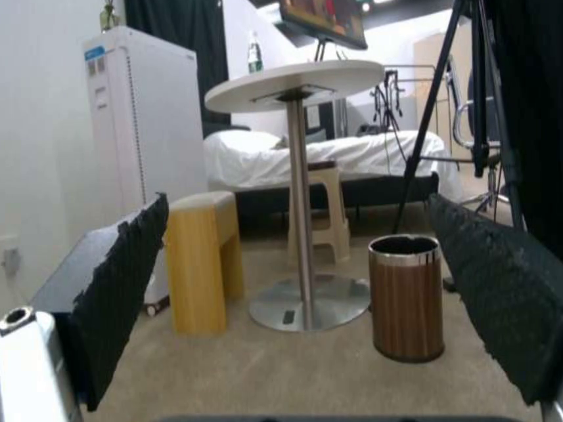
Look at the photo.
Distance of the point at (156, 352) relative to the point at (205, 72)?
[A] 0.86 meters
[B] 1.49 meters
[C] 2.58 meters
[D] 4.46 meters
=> C
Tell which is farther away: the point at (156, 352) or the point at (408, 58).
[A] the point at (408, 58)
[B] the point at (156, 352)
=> A
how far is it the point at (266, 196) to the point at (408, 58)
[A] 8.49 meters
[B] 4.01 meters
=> B
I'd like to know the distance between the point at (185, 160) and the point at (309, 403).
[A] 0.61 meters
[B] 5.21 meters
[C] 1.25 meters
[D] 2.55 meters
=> C
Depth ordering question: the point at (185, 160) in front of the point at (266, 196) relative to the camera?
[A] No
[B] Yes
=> B
